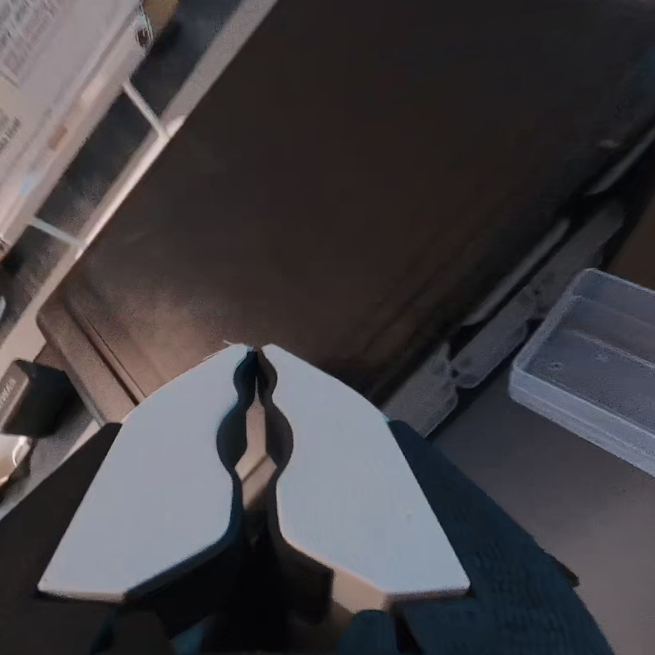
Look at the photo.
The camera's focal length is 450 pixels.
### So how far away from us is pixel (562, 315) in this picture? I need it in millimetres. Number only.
228

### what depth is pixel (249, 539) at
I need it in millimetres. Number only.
171

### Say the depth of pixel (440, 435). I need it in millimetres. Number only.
346

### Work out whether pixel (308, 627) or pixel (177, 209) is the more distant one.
pixel (308, 627)

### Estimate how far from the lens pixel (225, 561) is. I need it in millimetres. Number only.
64

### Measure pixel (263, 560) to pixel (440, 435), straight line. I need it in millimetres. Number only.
161

